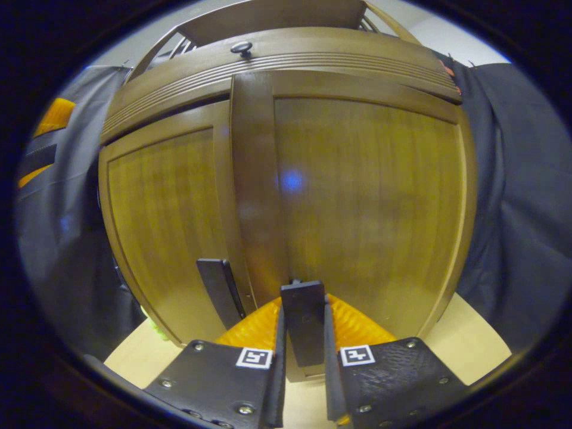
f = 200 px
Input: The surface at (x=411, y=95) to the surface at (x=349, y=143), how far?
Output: My estimate is 99 millimeters.
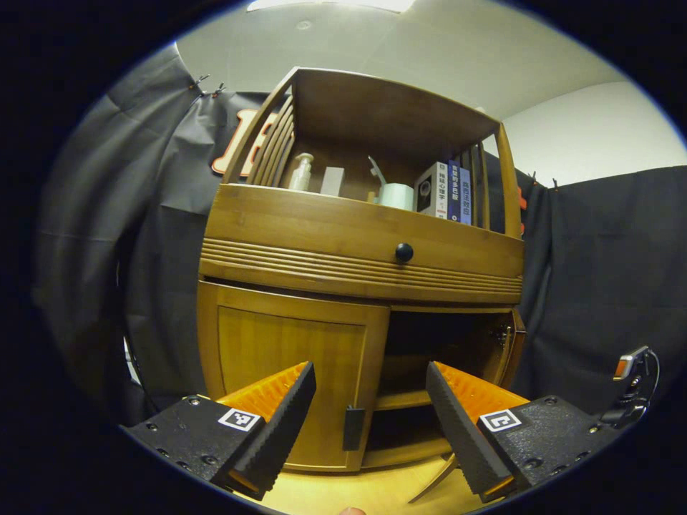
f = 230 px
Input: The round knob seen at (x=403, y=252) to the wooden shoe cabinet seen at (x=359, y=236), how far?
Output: My estimate is 63 millimeters.
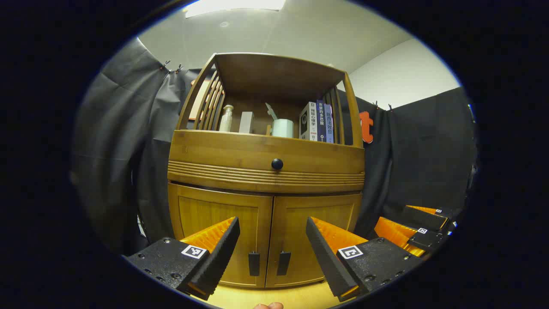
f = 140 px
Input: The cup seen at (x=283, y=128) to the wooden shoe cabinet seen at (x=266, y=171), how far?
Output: My estimate is 230 millimeters.
